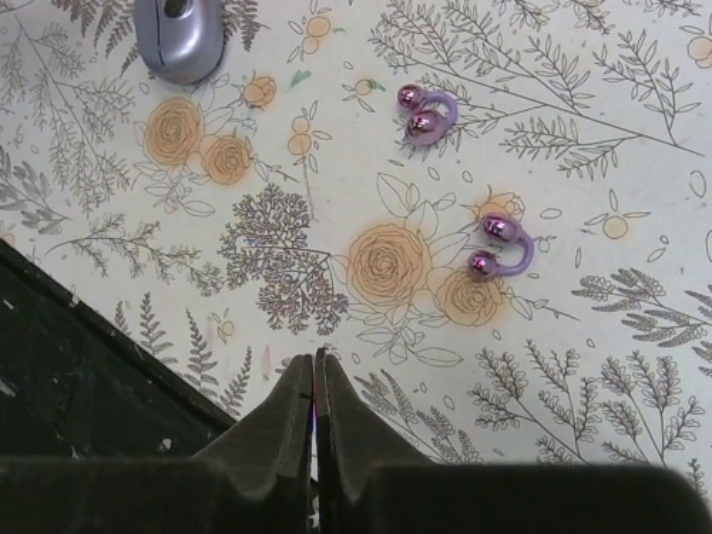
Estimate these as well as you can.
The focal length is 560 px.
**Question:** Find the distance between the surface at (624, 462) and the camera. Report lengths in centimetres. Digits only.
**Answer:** 22.7

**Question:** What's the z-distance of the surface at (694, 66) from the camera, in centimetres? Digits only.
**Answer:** 23.5

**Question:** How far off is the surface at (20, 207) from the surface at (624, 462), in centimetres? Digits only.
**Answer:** 36.4

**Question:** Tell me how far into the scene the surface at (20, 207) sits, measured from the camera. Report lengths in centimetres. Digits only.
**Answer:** 34.6

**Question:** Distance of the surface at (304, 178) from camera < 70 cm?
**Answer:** Yes

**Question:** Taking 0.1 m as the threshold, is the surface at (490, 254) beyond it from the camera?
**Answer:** Yes

